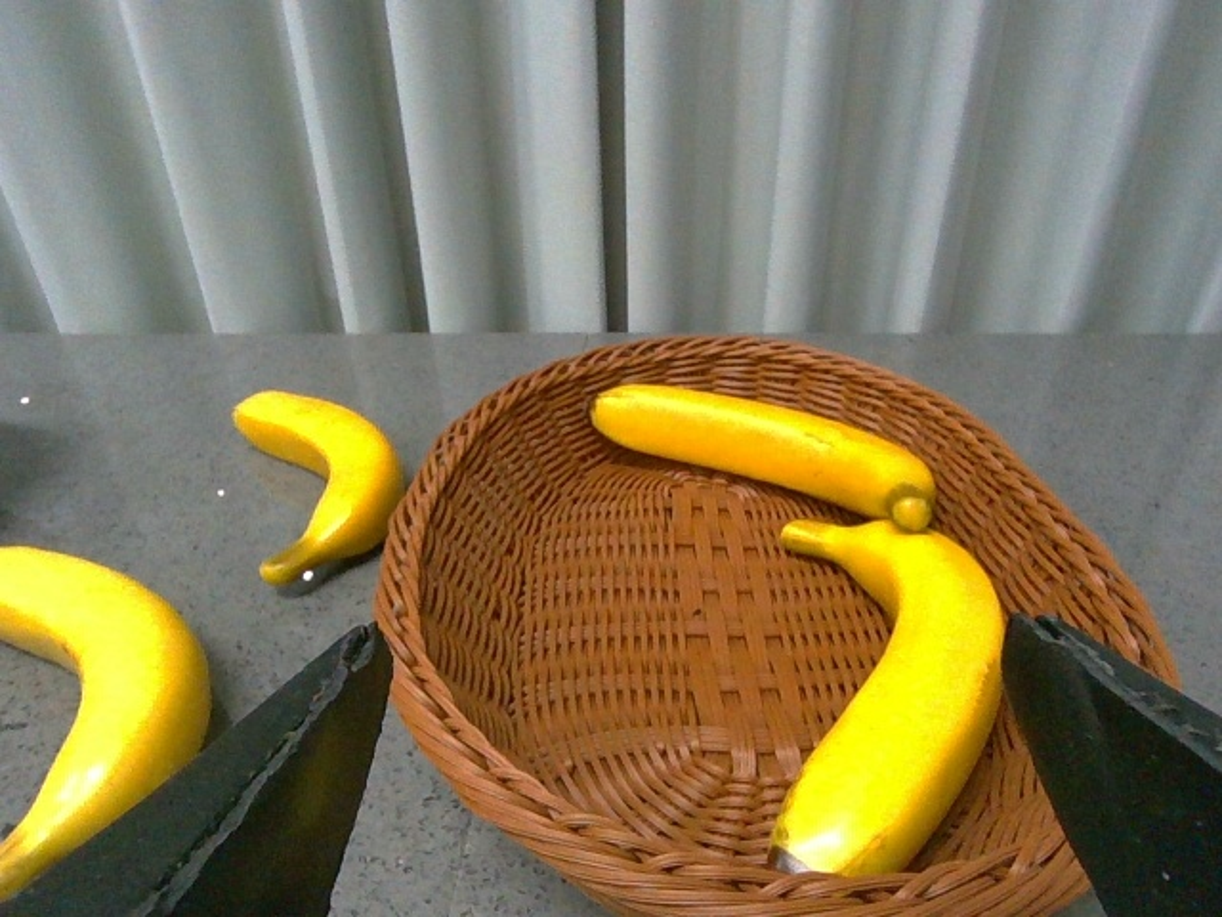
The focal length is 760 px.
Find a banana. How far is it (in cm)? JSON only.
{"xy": [821, 457], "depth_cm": 36.5}
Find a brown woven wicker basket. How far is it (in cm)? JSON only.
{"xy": [625, 669], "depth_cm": 29.5}
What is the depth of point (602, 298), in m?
0.653
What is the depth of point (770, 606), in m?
0.327
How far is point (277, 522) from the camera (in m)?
0.409
